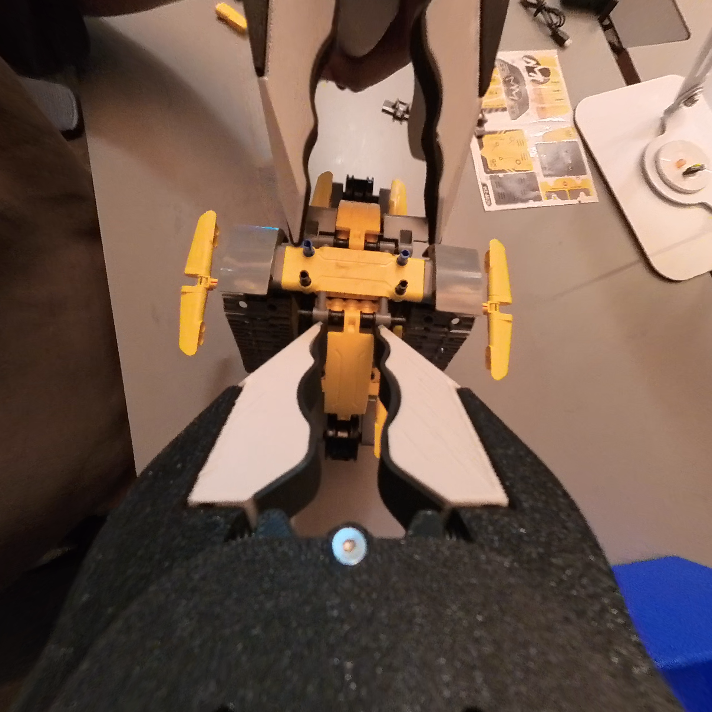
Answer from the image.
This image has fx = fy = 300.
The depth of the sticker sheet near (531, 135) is 12.8 inches.
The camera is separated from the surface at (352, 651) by 1.6 inches.
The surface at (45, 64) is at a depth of 10.2 inches.
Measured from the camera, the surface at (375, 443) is 7.3 inches away.
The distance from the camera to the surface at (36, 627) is 11.0 inches.
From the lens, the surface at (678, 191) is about 12.5 inches away.
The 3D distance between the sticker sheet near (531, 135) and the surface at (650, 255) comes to 7.0 inches.
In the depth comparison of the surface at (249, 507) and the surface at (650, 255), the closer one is the surface at (249, 507).
